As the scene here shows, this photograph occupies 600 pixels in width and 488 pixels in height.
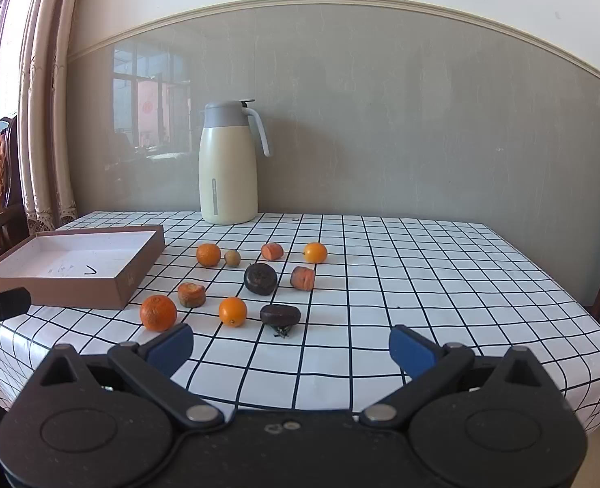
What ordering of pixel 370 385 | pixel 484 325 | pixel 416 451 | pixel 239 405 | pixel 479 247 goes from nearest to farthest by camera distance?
1. pixel 416 451
2. pixel 239 405
3. pixel 370 385
4. pixel 484 325
5. pixel 479 247

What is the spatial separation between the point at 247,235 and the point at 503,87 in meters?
0.745

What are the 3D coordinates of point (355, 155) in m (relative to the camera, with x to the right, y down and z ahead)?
(0.132, -0.212, 0.694)

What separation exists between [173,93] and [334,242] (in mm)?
578

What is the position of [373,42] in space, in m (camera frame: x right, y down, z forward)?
(0.179, -0.484, 0.593)

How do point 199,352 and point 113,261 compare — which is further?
point 113,261

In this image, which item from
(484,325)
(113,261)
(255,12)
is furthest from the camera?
(255,12)

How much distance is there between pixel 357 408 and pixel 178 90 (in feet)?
2.627

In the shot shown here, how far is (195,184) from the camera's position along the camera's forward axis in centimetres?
76.2

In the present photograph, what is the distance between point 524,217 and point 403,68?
517 millimetres

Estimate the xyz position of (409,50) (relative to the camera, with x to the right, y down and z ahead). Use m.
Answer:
(0.265, -0.469, 0.587)

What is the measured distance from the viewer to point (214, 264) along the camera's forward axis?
0.455 m

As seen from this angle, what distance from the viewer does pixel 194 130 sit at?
71.4 cm

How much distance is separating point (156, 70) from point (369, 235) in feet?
2.316

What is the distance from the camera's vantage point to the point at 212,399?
0.218 m

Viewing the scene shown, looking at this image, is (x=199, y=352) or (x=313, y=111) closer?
(x=199, y=352)

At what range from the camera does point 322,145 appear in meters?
0.695

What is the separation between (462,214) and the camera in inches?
27.71

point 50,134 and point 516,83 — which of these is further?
point 50,134

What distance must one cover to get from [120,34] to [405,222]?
981 millimetres

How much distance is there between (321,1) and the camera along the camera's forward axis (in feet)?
1.862

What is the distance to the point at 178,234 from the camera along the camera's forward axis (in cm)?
59.5

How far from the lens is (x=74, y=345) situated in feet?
0.836
